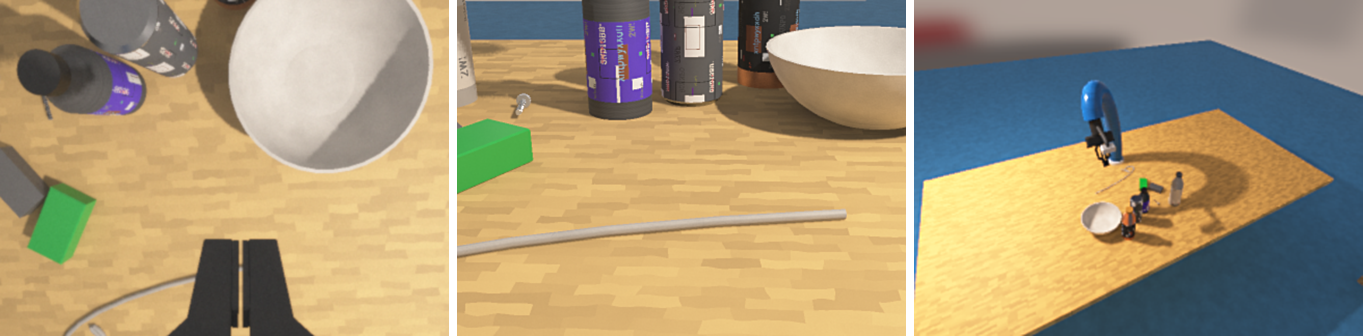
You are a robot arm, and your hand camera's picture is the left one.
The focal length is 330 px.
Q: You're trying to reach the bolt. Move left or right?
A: left
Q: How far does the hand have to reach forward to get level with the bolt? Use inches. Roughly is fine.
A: about 10 inches
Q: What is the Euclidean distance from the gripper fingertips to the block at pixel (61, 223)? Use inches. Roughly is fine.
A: about 12 inches
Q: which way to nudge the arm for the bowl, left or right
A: right
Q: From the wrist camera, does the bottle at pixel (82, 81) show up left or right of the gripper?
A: left
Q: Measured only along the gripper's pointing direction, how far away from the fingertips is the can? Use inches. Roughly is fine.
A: about 6 inches
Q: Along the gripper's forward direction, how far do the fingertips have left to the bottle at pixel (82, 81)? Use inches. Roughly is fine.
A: about 6 inches
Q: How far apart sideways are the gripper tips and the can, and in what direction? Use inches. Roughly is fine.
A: 3 inches to the left
